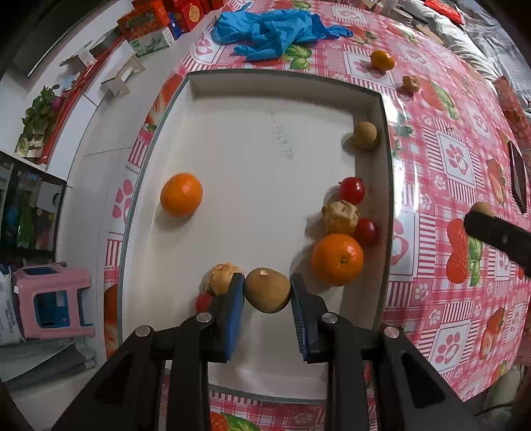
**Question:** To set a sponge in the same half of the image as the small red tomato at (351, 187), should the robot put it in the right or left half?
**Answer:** right

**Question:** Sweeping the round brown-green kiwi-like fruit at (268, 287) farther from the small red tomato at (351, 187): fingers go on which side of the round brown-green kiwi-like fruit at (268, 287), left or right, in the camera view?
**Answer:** right

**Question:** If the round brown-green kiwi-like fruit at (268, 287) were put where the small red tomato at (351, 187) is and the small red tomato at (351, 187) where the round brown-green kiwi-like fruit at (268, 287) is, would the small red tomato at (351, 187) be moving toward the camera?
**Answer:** yes

